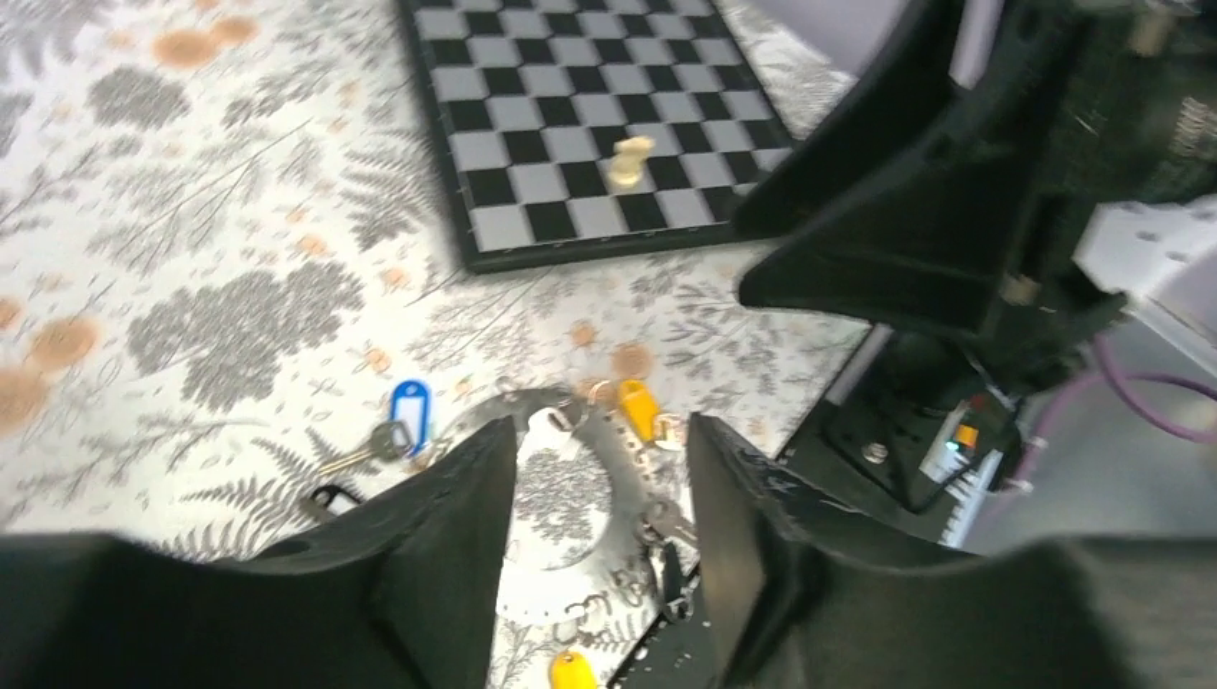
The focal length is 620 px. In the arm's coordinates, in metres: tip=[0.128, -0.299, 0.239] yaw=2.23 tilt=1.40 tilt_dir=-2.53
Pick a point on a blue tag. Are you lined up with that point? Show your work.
Blue tag: pixel (412, 395)
Spot straight below the gripper: (502, 583)
Gap right in the picture ≈ -0.064 m
Gap up in the picture ≈ 0.105 m
Picture right, in the arm's axes = (cos(yaw), sin(yaw)) = (cos(2.23), sin(2.23)) = (-0.612, 0.790)
Picture up, in the arm's axes = (-sin(yaw), cos(yaw)) = (-0.790, -0.612)
Move = gap right × picture right + gap up × picture up = -0.064 × (-0.612, 0.790) + 0.105 × (-0.790, -0.612) = (-0.044, -0.115) m
Goal = tip + move = (0.128, -0.299) + (-0.044, -0.115) = (0.084, -0.414) m
Distance to move = √((-0.044)² + (-0.115)²) = 0.123 m
Lined up (within 0.02 m)? 0.123 ≥ 0.02, so no
